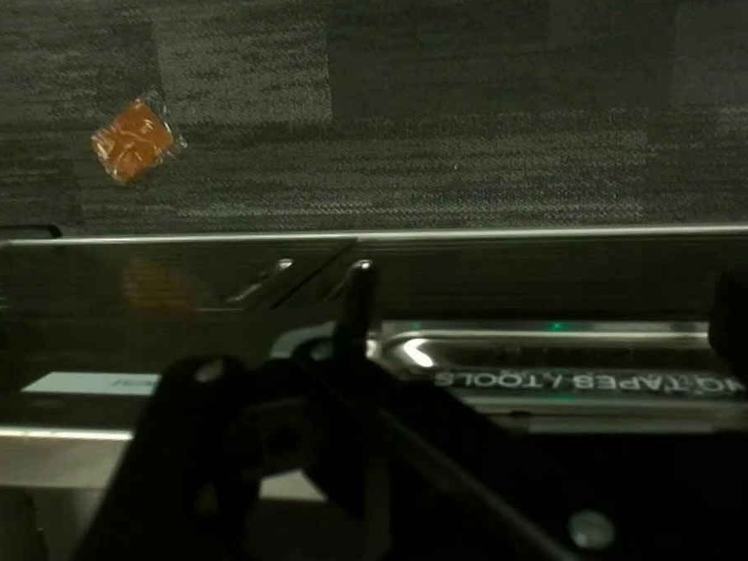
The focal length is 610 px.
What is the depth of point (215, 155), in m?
1.138
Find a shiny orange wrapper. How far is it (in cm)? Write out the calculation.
Position in the image: (133, 142)
Endpoints: (120, 112), (155, 167)
Apparent span = sqrt((155 - 120)^2 + (167 - 112)^2) = 65 px
Actual span ≈ 11.8 cm
Depth = focal length * actual span / apparent span = 610 * 11.8 / 65 = 110.7 cm
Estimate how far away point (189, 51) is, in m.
1.087
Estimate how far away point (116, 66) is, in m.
1.114
